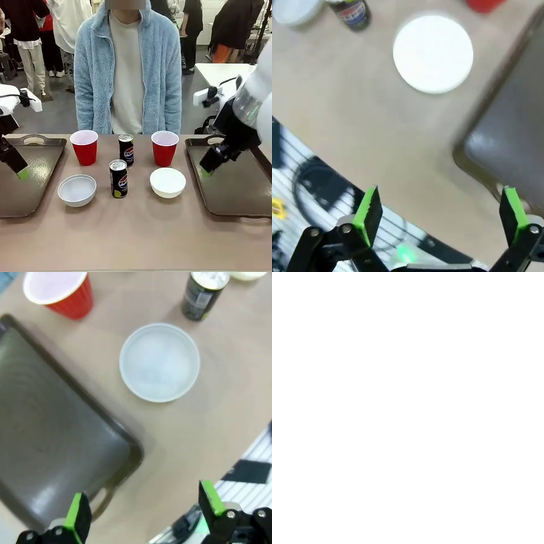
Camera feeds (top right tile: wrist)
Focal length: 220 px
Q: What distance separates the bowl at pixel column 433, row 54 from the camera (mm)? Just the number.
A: 304
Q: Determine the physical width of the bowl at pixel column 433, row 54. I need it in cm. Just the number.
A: 11.7
